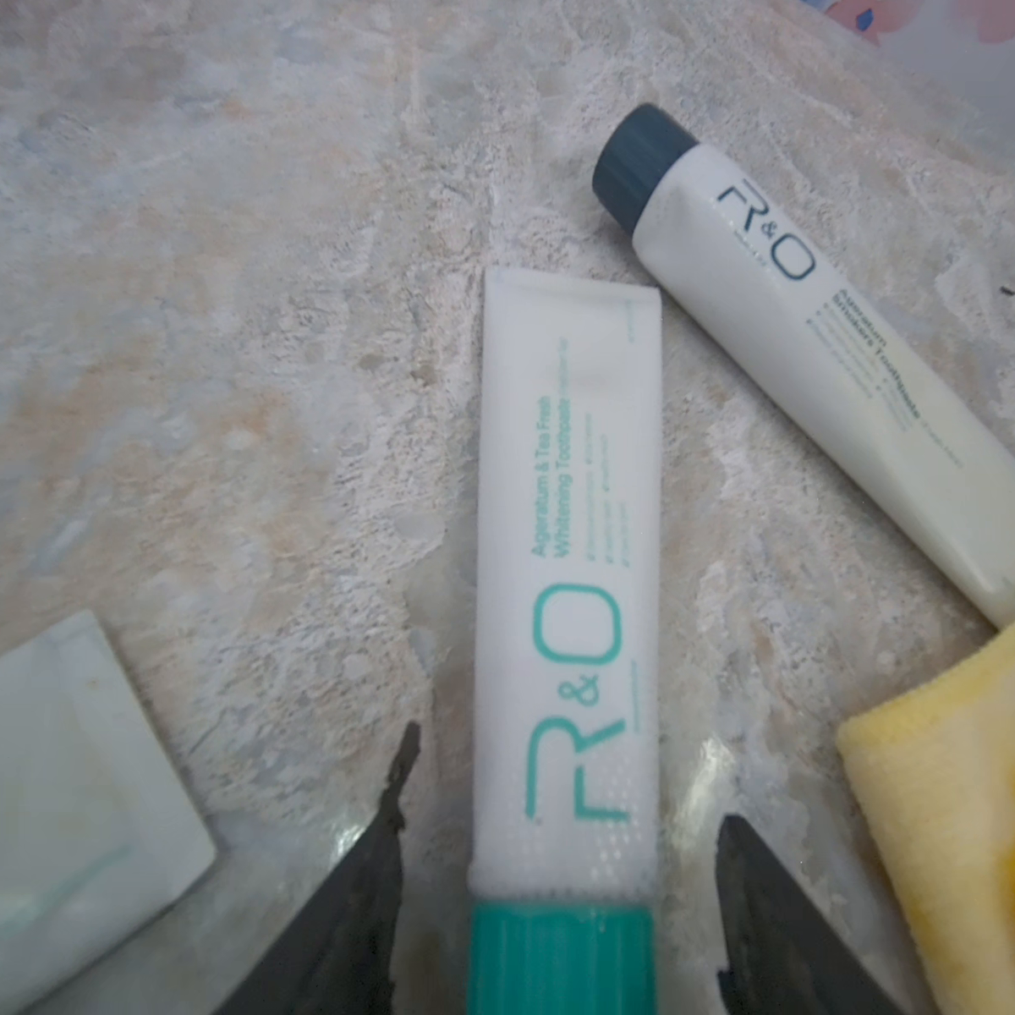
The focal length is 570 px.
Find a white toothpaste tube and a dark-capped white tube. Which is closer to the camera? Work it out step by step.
White toothpaste tube: at (566, 573), depth: about 10.4 cm
Dark-capped white tube: at (849, 353), depth: about 14.4 cm
Depths: 10.4 < 14.4
Closer to the camera: white toothpaste tube
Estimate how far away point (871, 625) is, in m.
0.137
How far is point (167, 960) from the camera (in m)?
0.088
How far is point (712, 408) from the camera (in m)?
0.156
